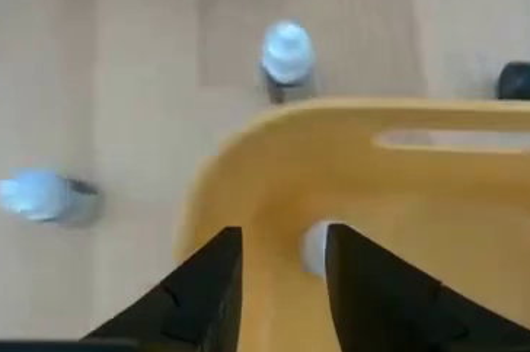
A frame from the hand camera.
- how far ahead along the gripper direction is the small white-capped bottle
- 5.9cm.
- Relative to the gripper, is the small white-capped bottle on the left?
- Nope.
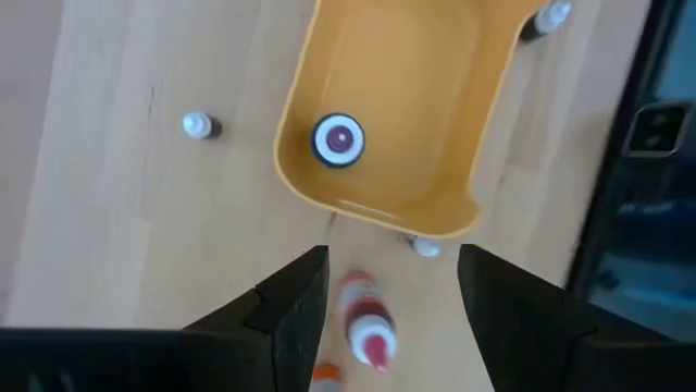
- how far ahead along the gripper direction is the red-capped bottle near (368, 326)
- 8.4cm.
